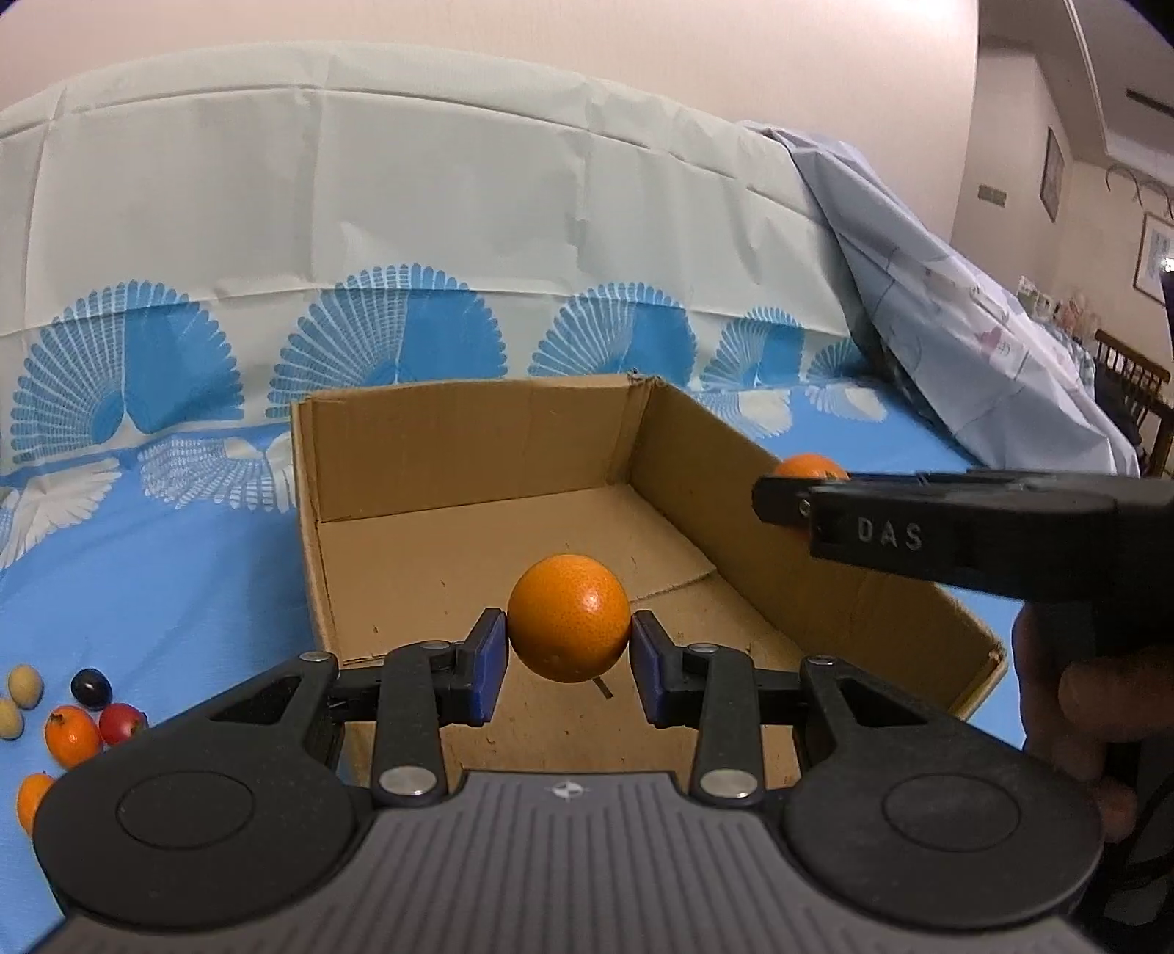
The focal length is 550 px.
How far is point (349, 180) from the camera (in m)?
0.46
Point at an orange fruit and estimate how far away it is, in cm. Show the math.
Position in the image: (569, 617)
Edge pixels: (569, 554), (569, 682)
Apparent span = 682 - 554 = 128 px
True span: about 3.6 cm
Depth = focal length * true span / apparent span = 550 * 3.6 / 128 = 15.5 cm
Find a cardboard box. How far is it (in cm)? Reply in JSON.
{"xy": [430, 492], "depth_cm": 40.3}
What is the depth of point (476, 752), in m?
0.25
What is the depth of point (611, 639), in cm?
14.4
